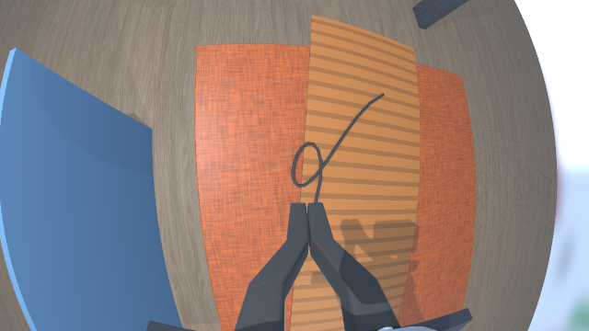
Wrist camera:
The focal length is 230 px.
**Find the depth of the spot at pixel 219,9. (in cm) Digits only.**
94.2

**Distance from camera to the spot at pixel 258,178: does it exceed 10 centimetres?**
yes

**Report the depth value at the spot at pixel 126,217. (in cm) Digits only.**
57.3

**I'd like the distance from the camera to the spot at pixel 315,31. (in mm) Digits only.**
352

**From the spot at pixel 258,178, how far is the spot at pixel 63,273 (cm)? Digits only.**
42.2

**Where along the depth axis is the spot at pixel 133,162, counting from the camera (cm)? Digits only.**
66.8

